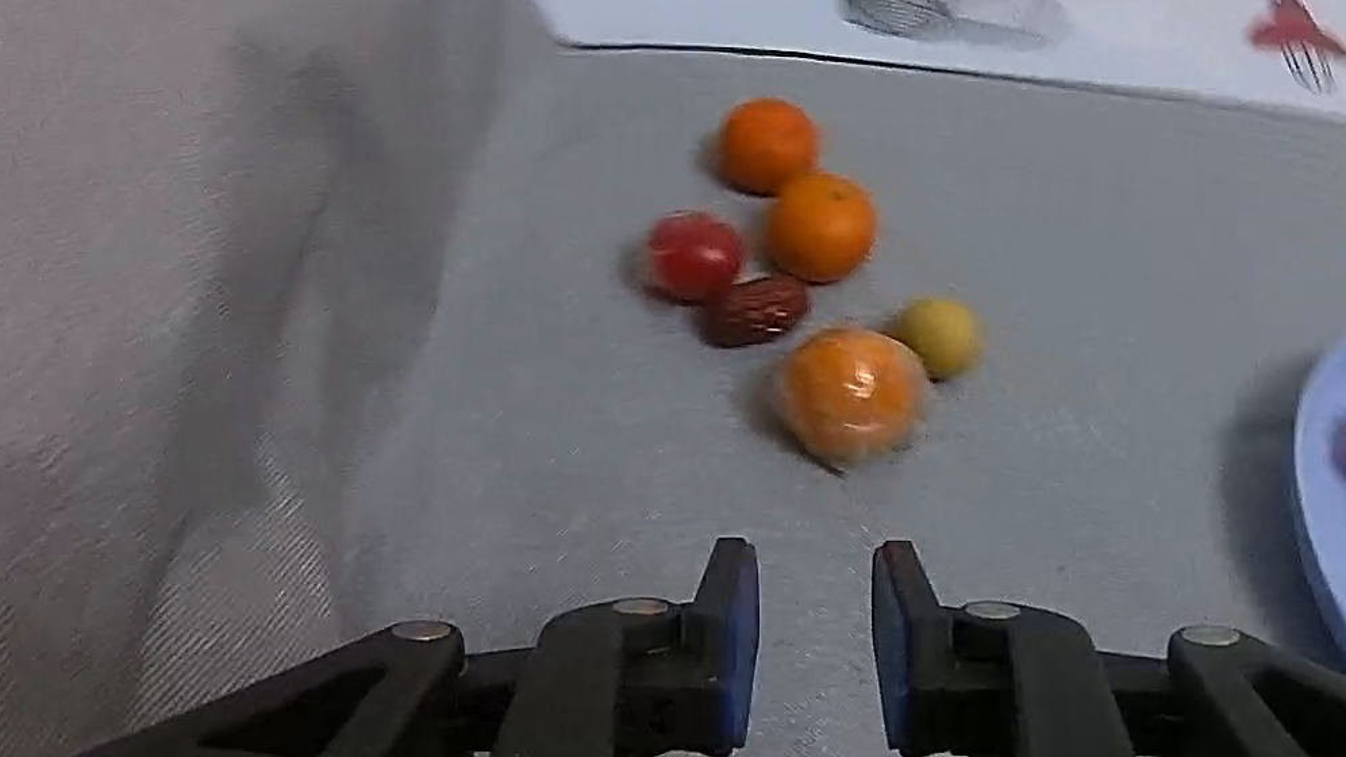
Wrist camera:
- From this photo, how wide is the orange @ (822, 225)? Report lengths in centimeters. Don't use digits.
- Four centimetres.
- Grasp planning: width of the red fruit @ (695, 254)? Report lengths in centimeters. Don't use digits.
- Three centimetres.
